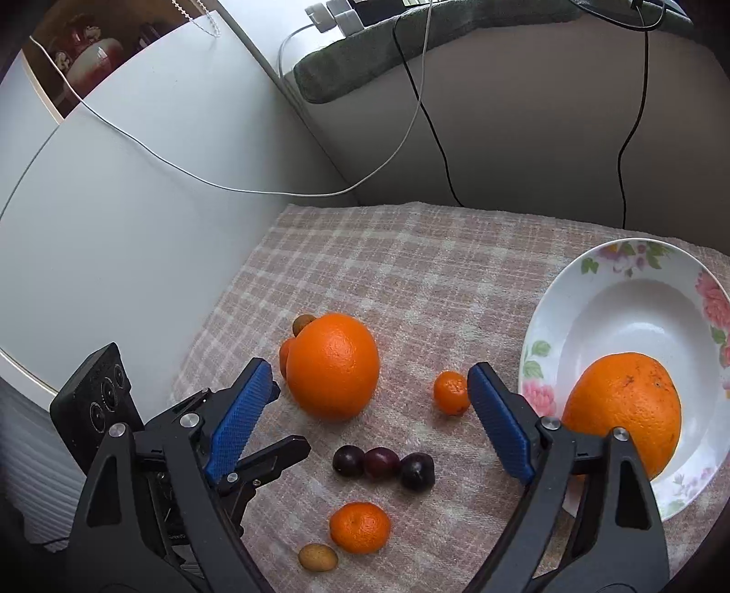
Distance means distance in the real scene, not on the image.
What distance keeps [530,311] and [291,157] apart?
0.446 meters

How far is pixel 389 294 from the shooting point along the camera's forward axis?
0.246 meters

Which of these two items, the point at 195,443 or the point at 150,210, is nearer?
the point at 195,443

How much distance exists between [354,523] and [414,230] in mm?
254

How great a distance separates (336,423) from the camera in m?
0.199

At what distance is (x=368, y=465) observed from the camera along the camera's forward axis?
0.503ft

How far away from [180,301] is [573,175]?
56.4 cm

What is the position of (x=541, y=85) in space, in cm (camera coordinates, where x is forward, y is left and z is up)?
(19.2, -18.2, 21.3)

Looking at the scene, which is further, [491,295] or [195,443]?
[491,295]

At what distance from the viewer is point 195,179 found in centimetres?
33.4

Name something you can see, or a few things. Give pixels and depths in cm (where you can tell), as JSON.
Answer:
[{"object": "white wall", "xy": [114, 183]}, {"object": "small brown fruit", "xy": [318, 557]}, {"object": "flowered plate", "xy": [639, 315]}, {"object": "tiny tangerine", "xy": [451, 392], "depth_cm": 15.5}, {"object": "large orange", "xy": [333, 365], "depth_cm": 16.5}]

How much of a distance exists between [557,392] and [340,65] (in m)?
0.437

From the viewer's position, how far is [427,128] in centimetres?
32.4

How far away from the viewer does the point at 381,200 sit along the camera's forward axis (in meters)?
0.527

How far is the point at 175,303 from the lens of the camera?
1.149 feet

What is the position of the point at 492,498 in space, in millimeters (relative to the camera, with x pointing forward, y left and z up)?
(120, -74, -125)

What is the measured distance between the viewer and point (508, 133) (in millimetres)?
267
